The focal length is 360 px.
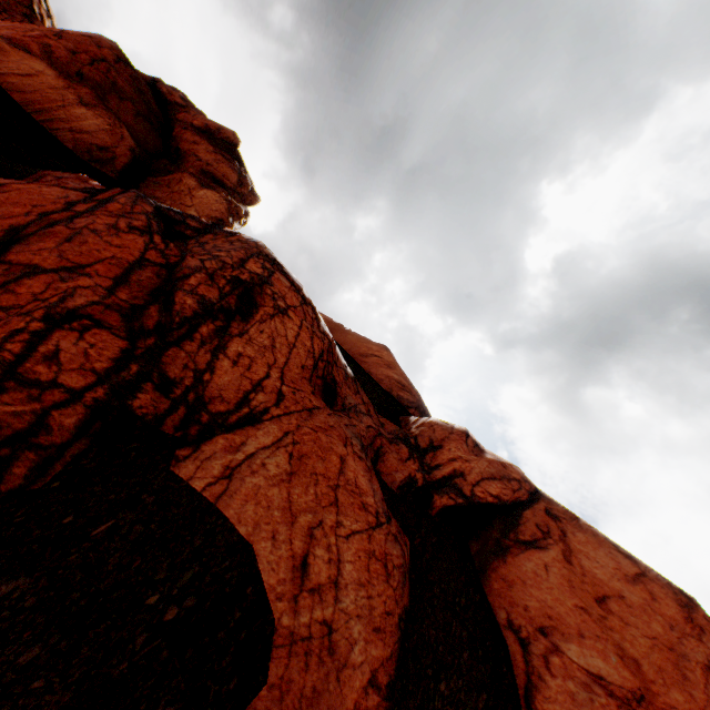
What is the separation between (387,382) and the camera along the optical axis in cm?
939

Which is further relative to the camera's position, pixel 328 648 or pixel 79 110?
pixel 79 110

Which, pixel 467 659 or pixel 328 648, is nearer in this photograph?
pixel 328 648

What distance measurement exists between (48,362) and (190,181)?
15.3 meters

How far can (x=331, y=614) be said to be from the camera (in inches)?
130

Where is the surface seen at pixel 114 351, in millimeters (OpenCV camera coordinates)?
(-2488, -40, 3678)

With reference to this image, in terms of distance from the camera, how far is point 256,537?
355 centimetres

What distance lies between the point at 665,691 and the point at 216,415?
615 centimetres

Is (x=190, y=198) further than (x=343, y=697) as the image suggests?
Yes

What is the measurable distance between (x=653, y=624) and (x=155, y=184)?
20.3m

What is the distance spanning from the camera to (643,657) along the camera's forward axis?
173 inches

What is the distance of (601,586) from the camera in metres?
5.09

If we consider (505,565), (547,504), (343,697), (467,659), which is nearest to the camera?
(343,697)

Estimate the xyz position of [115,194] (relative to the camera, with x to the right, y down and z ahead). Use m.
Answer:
(-3.49, -2.34, 5.18)

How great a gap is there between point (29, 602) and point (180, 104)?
876 inches

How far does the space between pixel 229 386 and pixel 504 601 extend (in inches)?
184

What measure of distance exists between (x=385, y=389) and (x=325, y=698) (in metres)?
6.75

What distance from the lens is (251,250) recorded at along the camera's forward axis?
18.7 feet

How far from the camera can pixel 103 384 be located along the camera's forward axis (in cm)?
347

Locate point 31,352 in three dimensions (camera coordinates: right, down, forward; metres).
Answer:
(-2.86, -0.02, 3.13)

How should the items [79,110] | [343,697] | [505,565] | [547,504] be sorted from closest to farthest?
[343,697], [505,565], [547,504], [79,110]

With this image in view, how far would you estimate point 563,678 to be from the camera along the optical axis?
4.14 m

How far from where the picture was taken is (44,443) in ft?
9.91
